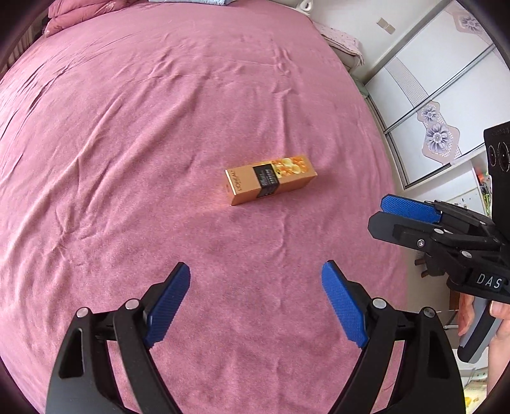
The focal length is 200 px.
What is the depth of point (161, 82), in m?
0.280
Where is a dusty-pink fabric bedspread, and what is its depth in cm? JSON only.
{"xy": [126, 112], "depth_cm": 24.3}
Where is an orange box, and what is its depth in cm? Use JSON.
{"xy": [252, 182], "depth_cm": 23.6}
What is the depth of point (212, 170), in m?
0.263
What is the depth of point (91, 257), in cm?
17.7
